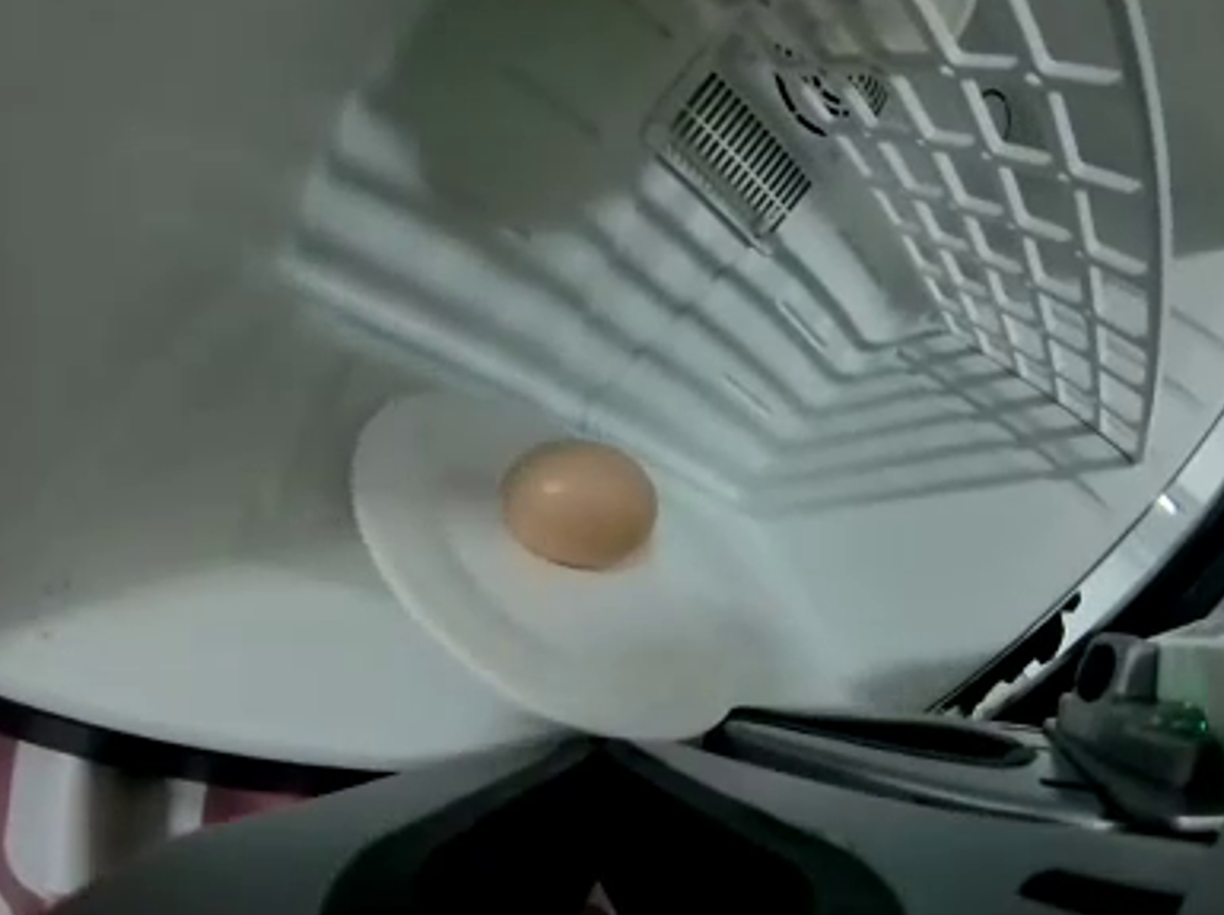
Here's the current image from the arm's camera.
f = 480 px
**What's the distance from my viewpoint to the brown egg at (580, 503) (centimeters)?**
around 14.1 cm

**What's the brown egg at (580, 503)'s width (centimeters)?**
around 4.8 cm

